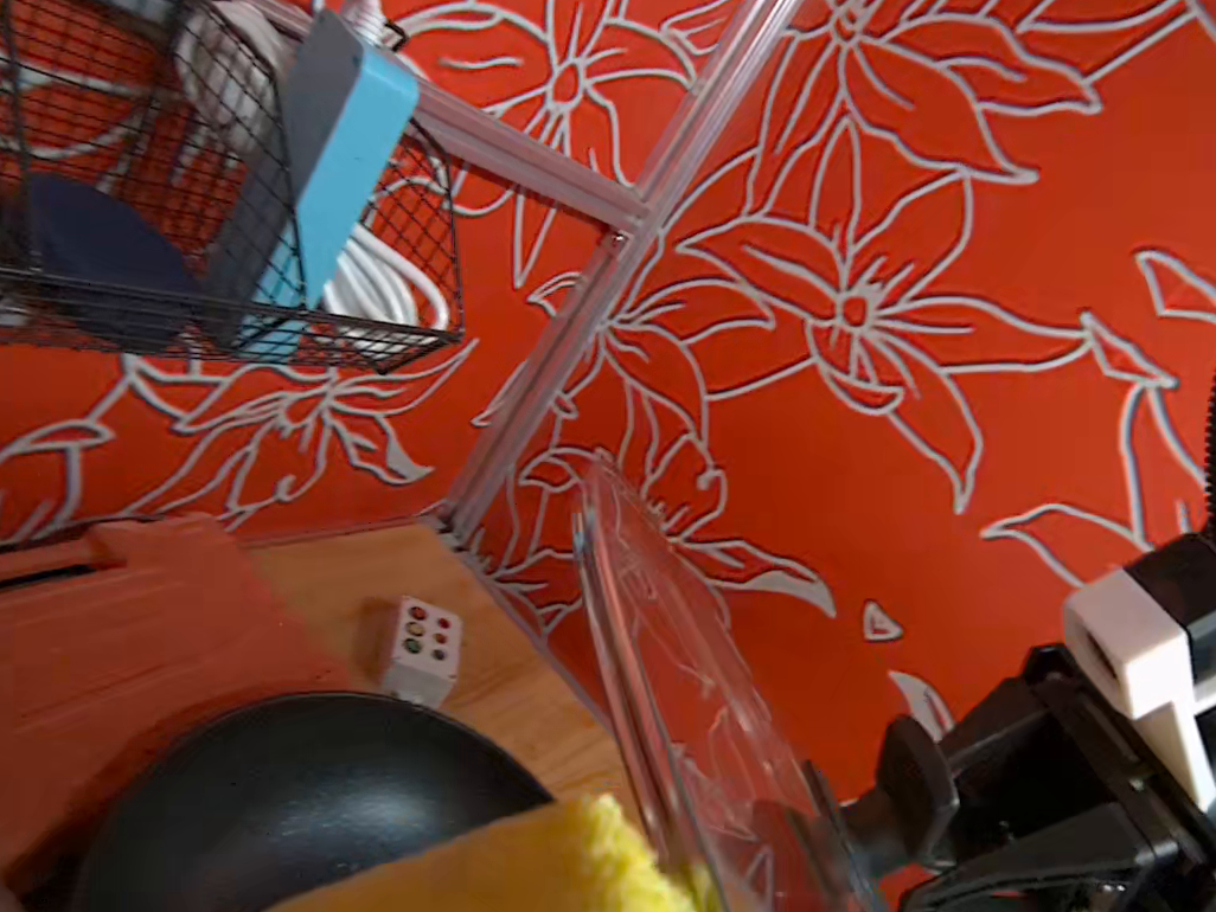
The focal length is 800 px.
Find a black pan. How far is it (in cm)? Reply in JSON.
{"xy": [321, 785], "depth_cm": 52.4}
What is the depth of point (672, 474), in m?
0.86
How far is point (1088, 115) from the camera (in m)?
0.66
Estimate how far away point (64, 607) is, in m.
0.49
